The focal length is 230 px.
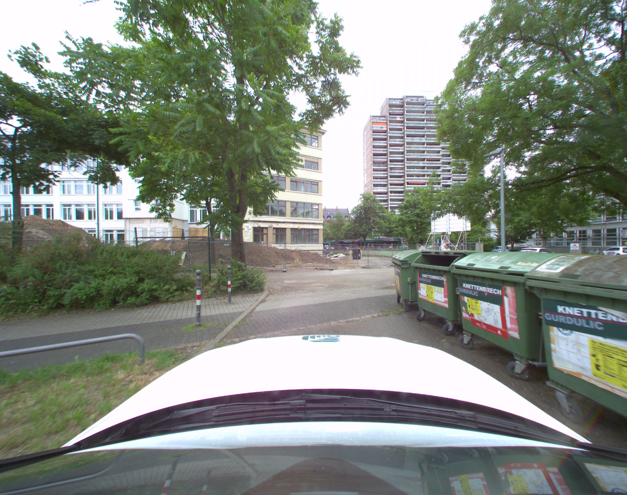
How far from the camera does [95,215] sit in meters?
38.1

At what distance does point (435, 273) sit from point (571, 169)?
477 inches

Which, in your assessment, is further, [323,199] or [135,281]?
[323,199]

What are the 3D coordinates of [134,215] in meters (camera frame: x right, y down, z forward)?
(-27.26, -4.43, 34.89)

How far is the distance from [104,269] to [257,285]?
4.07 metres

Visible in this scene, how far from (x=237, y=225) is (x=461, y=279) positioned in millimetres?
7106

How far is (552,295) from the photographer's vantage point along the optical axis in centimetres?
213

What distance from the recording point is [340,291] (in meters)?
8.45

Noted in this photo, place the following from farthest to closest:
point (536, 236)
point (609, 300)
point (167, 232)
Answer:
point (536, 236)
point (167, 232)
point (609, 300)

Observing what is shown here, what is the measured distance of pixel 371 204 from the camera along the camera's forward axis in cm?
4925

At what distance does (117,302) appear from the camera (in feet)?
20.9

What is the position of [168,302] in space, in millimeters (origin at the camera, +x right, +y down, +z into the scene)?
(-4113, 1544, 6466)

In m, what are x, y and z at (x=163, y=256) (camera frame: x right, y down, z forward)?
(-4.78, 0.31, 7.28)

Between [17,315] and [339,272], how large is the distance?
501 inches

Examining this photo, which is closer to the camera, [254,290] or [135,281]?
[135,281]

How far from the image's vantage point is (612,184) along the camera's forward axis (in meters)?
10.7

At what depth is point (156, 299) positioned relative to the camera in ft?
21.6

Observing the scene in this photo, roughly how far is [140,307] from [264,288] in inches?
144

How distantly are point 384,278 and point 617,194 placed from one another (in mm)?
11618

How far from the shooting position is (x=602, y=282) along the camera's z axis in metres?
1.76

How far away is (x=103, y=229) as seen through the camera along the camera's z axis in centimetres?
3830

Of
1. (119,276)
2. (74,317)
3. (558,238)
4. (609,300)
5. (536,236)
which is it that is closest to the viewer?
(609,300)

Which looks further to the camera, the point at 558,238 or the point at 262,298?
the point at 558,238
